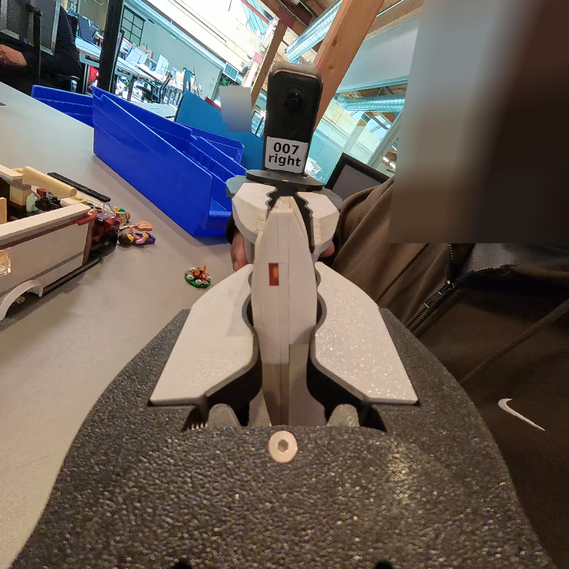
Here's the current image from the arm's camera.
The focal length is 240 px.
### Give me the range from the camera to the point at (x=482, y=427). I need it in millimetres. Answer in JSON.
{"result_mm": 56}

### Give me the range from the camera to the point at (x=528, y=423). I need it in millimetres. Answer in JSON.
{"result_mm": 164}

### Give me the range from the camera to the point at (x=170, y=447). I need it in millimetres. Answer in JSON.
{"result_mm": 49}

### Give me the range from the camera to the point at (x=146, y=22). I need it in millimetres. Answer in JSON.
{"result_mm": 4456}

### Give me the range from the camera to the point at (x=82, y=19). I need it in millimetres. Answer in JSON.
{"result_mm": 3562}

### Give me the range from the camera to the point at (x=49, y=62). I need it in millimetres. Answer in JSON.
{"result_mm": 1375}

